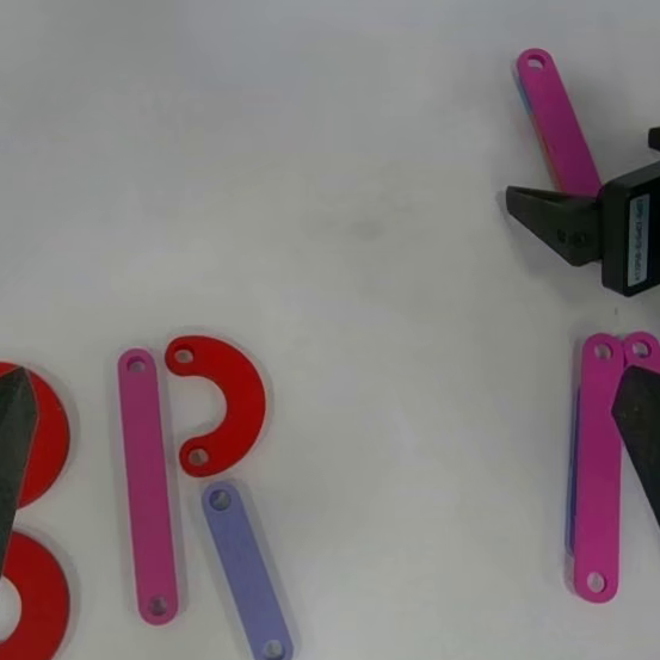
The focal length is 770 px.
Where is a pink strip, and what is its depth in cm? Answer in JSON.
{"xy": [140, 365], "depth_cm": 37.5}
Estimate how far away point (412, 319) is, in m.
0.390
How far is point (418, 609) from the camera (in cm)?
35.1
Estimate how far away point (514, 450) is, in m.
0.373
